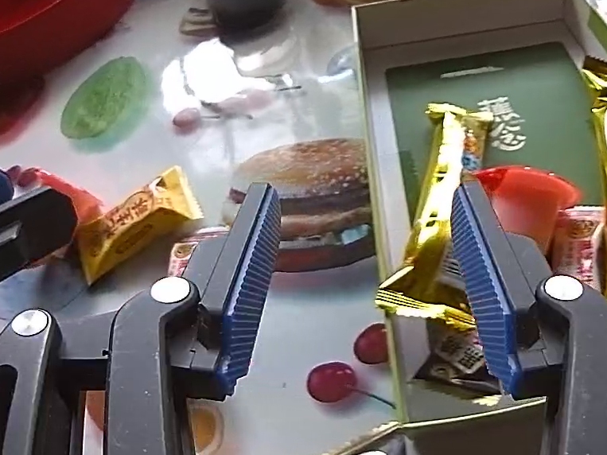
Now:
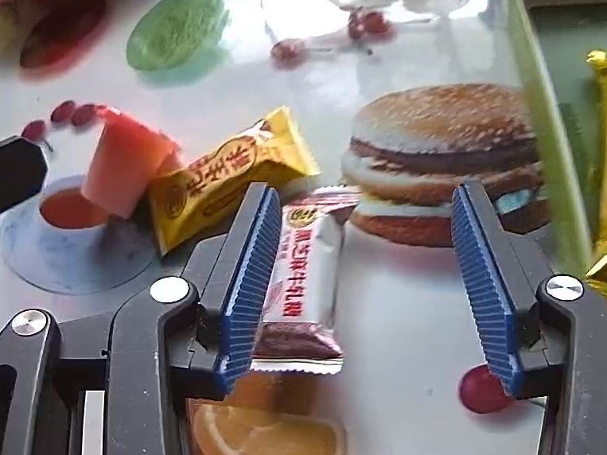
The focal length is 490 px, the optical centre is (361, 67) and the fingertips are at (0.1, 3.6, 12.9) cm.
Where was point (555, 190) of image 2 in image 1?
[376, 226]
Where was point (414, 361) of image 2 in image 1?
[273, 362]
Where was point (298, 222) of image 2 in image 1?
[182, 254]
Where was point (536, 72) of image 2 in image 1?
[369, 128]
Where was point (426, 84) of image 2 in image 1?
[293, 142]
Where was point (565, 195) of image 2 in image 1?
[379, 230]
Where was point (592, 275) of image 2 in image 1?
[386, 291]
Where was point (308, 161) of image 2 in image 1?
[194, 208]
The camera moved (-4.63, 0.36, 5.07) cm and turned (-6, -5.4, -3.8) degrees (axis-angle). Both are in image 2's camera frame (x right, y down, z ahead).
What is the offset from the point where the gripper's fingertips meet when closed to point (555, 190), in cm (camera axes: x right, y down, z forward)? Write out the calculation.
Match in image 1: (376, 226)
Lens distortion: too large to triangulate
Estimated depth ≈ 16.5 cm
Right of the camera ≈ 7.1 cm
Down from the camera ≈ 4.5 cm
From the fingertips = (right, down, depth) - fingertips = (7.1, 4.5, 16.5) - (0.1, 3.6, 12.9) = (7.0, 0.9, 3.6) cm
Between the fingers? no
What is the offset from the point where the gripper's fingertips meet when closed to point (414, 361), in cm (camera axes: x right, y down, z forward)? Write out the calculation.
Match in image 1: (273, 362)
Lens distortion: too large to triangulate
Estimated depth ≈ 14.5 cm
Right of the camera ≈ 1.8 cm
Down from the camera ≈ 10.0 cm
From the fingertips = (right, down, depth) - fingertips = (1.8, 10.0, 14.5) - (0.1, 3.6, 12.9) = (1.7, 6.4, 1.6) cm
Between the fingers? no
